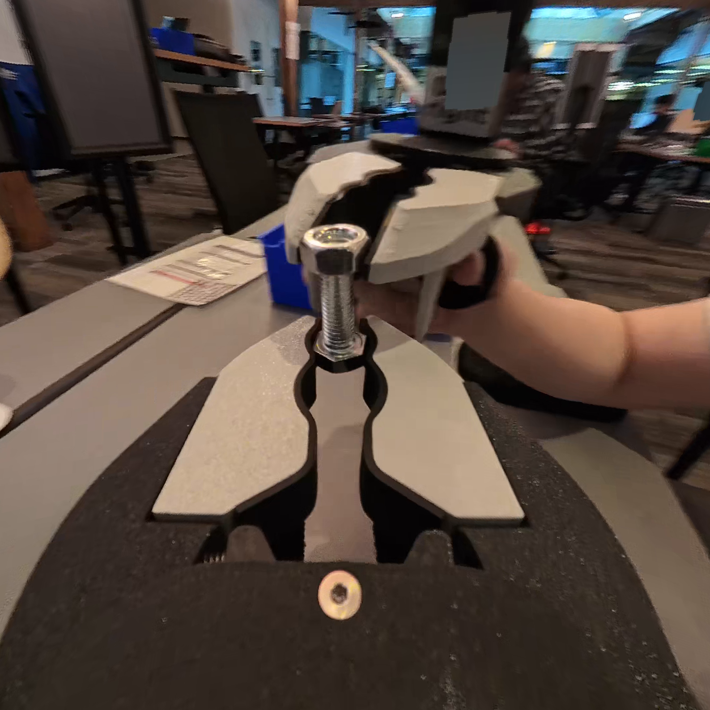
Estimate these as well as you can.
Operator: Let me know the depth of the bolt at (335, 291).
A. 10 cm
B. 5 cm
Robot: A.
Operator: What's the z-distance of the printed sheet at (193, 270) from the camera?
A. 62 cm
B. 130 cm
Robot: A.
Operator: Quick one: the counter at (77, 377) or the nut at (338, 350), which is farther out from the camera?
A. the counter
B. the nut
Robot: A.
Operator: From this vantage point, how far off is the point at (351, 360)?
A. 6 cm
B. 11 cm
Robot: B.
Operator: What's the front-to-back distance from the point at (569, 251) to the point at (656, 101), relative to the camera?
A. 92 cm
B. 164 cm
Robot: B.
